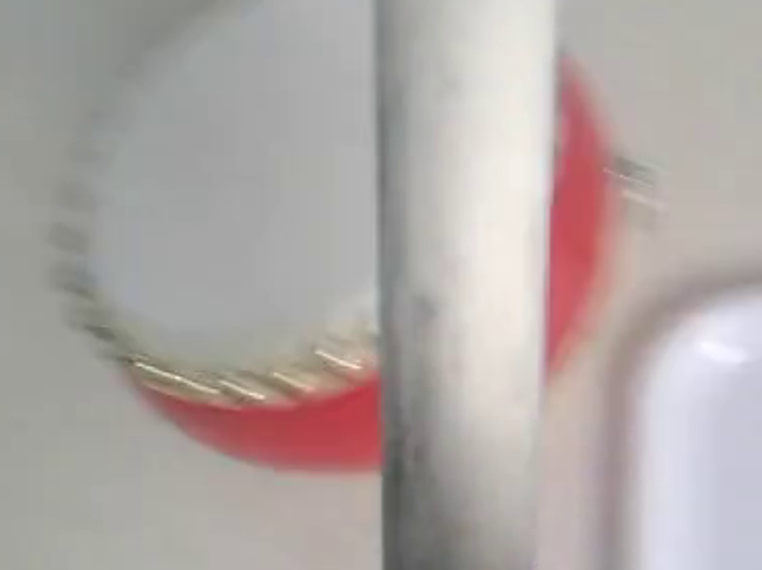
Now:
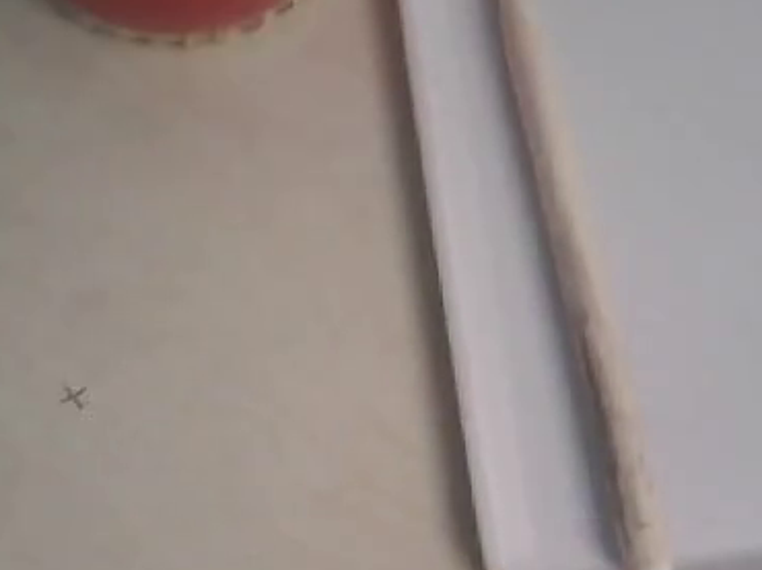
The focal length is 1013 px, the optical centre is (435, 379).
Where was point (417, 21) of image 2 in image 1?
[657, 457]
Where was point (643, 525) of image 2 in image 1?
out of view
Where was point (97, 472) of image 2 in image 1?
out of view
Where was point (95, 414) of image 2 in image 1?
out of view
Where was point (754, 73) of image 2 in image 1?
out of view
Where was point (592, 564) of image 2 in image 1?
out of view
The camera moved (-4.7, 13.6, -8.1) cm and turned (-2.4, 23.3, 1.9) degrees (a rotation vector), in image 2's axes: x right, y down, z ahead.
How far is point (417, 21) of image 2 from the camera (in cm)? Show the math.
In image 1: (657, 457)
Lens distortion: small
Without the rotation = (657, 457) rotated by (2.4, -23.3, -1.9) degrees = (241, 413)
Shift in y = 413 − 21 = 392 px
Pixels from centre = 413 − 379 = 34 px
Depth = (focal length × move down − pixels from centre × move ahead) ÷ shift = (1013 × 13.6 − 34 × (-8.1)) ÷ 392 = (13776.8 − (-275.4)) ÷ 392 = 14052.2 ÷ 392 = 35.8 cm
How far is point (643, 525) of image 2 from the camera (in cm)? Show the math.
In image 1: out of view, so can't triangulate
Depth by eye ≈ 32.6 cm
